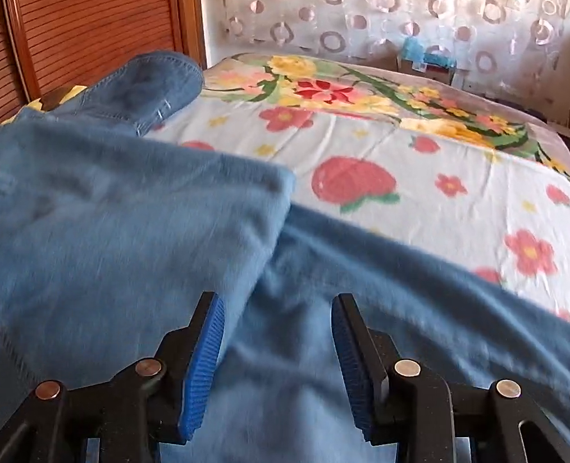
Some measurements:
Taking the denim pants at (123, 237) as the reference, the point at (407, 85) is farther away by 38.0 inches.
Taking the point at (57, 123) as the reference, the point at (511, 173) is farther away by 2.8 inches.
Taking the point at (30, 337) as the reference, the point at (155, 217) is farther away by 2.2 inches.
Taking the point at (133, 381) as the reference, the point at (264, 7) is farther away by 67.8 inches.
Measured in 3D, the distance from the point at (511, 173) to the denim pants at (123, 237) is 14.7 inches.
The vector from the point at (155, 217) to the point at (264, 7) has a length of 80.9 inches.
